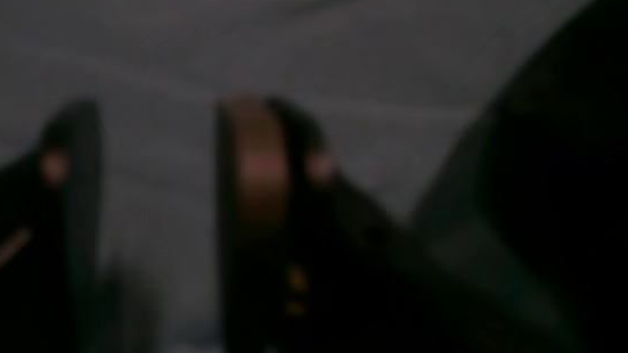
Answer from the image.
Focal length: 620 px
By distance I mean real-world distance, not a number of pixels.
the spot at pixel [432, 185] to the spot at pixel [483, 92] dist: 25 millimetres.
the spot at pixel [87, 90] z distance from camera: 142 millimetres.
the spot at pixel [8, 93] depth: 139 millimetres.
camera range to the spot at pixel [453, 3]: 155 millimetres.
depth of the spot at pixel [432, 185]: 153 millimetres.
